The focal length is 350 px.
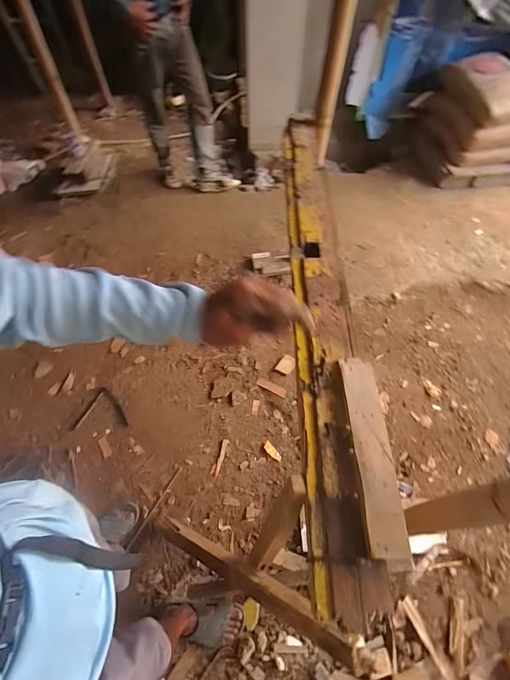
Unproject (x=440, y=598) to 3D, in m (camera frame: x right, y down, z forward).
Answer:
(0.601, 0.835, 1.120)

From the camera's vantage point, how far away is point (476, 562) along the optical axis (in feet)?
3.81

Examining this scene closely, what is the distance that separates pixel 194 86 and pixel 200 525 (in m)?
2.12

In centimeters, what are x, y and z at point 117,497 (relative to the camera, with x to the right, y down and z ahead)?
(-51.6, 59.3, 130.4)

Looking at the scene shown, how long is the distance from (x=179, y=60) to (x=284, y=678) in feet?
8.33

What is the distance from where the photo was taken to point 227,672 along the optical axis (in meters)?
1.03

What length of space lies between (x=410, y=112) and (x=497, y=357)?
1.77m

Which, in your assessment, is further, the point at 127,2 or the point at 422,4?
the point at 422,4

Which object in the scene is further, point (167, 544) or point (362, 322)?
point (362, 322)

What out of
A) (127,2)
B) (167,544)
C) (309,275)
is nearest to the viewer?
(309,275)

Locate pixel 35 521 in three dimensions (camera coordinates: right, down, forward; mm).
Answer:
(-273, 226, 433)

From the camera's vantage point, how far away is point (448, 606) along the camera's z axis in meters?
1.11

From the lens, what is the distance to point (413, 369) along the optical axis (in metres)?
1.58

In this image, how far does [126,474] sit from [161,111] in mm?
2125

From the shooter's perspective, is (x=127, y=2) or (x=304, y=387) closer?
(x=304, y=387)

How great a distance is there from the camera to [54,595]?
1.310 feet

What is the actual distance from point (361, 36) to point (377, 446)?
2.36 metres

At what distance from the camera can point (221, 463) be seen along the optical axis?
1360 millimetres

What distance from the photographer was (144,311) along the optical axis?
0.37 meters

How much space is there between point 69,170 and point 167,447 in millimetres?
1992

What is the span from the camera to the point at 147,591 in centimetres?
112.8

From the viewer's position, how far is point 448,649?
1040 millimetres

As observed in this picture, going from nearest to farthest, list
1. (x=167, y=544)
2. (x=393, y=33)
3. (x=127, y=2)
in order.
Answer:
(x=167, y=544) → (x=127, y=2) → (x=393, y=33)
